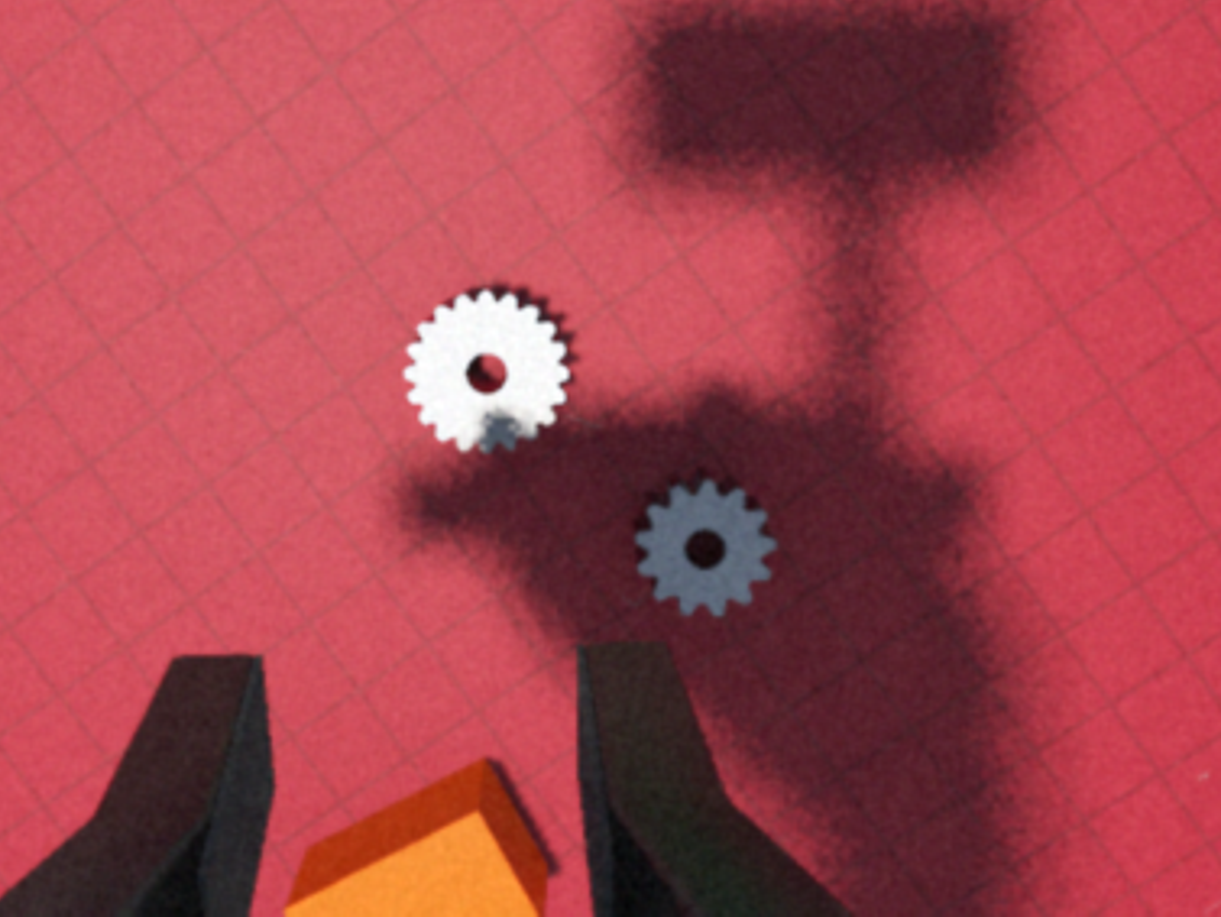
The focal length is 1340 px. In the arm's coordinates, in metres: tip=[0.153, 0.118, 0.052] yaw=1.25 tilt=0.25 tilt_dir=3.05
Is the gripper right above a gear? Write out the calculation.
Gear: at (484, 396)
Spot straight below the gripper: (491, 440)
Offset right in the picture ≈ -0.001 m
Offset up in the picture ≈ 0.009 m
Picture right, in the arm's axes = (cos(yaw), sin(yaw)) = (cos(1.25), sin(1.25)) = (0.315, 0.949)
Picture up, in the arm's axes = (-sin(yaw), cos(yaw)) = (-0.949, 0.315)
Move = offset right × picture right + offset up × picture up = -0.001 × (0.315, 0.949) + 0.009 × (-0.949, 0.315) = (-0.009, 0.002) m
New position = tip + move = (0.153, 0.118) + (-0.009, 0.002) = (0.144, 0.120) m
Length of the move = √((-0.009)² + 0.002²) = 0.009 m
Lined up (within 0.02 m)? 0.009 < 0.02, so yes
